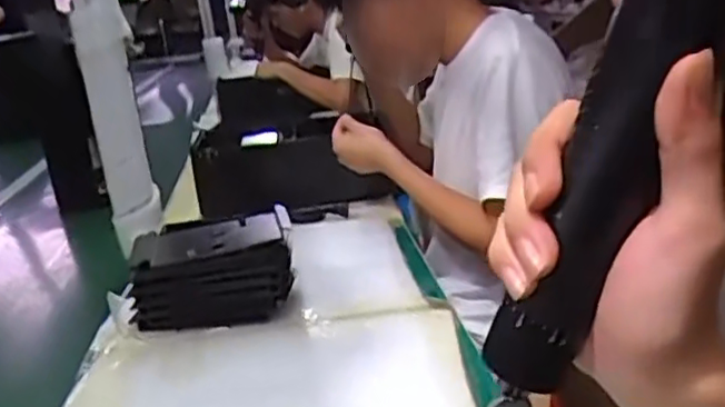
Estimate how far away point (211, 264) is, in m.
0.918
